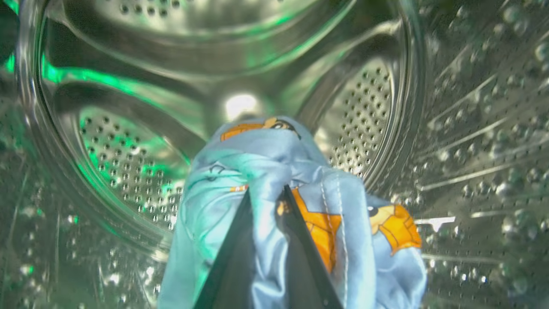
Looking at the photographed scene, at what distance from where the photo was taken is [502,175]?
0.634ft

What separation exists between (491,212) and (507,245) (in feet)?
0.104

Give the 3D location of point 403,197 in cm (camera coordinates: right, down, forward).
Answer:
(18.8, 7.1, 30.2)

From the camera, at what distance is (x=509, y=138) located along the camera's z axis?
0.191m

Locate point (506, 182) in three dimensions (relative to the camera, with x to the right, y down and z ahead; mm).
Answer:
(222, 32, 190)

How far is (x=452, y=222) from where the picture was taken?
0.758 feet

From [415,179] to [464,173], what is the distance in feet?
0.206

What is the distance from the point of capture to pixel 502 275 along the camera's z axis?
172 millimetres

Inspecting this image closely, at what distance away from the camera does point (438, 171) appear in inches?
10.32

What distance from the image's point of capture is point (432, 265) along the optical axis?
0.230 m

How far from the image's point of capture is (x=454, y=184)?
0.788 feet

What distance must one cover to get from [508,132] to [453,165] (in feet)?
0.213

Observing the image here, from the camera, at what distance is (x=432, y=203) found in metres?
0.260

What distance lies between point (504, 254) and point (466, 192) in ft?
0.222
